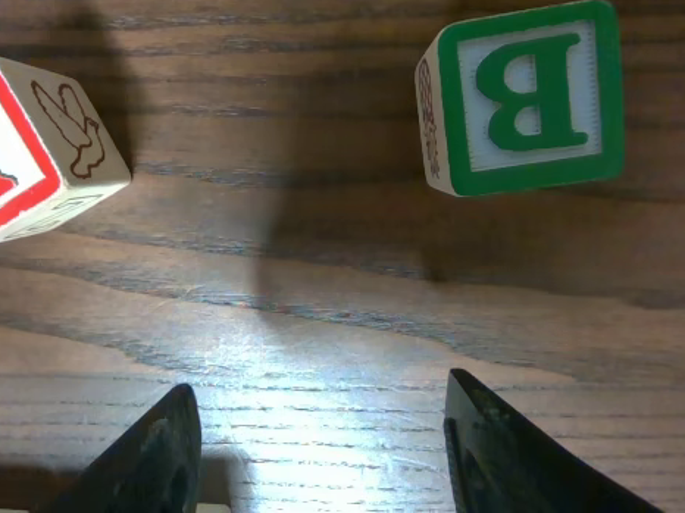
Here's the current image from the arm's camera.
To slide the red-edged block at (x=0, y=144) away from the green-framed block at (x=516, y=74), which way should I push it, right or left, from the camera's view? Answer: Left
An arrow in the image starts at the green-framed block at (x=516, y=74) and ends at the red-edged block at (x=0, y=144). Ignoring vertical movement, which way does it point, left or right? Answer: Left
